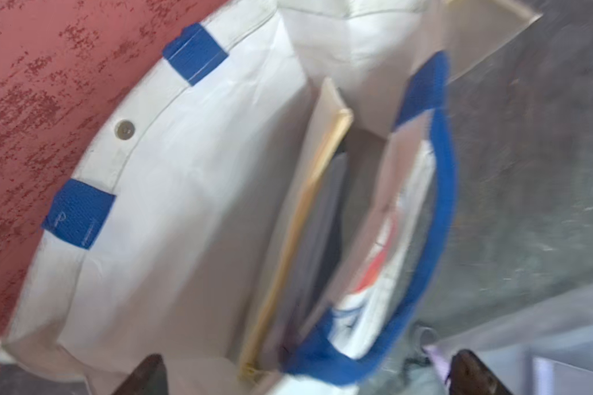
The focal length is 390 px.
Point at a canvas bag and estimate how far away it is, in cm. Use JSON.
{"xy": [158, 225], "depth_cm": 32.0}
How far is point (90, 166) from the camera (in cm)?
27.5
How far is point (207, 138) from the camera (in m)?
0.348
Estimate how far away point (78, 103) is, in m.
0.392
